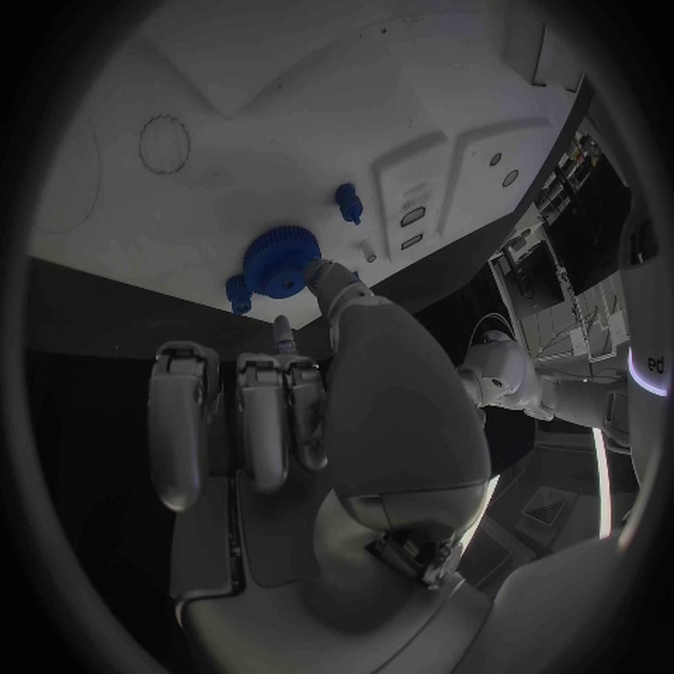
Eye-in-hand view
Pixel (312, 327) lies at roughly 32.1 centimeters from the camera.
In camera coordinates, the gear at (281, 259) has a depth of 12.0 centimeters.
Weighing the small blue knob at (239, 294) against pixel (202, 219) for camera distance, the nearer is pixel (202, 219).
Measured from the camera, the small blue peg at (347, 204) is 10.3 centimeters away.
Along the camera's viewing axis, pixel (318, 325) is 31.9 centimeters out.
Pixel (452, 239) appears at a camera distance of 21.6 centimeters.
